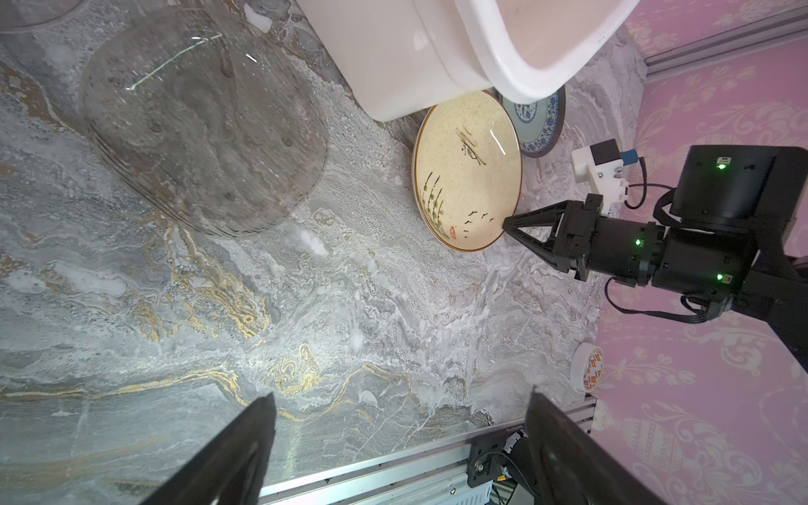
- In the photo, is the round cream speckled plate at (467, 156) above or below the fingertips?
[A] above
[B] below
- A
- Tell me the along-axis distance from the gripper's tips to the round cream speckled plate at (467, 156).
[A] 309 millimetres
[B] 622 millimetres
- A
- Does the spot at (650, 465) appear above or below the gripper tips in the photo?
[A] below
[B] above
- A
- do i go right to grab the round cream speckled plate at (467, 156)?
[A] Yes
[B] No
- A
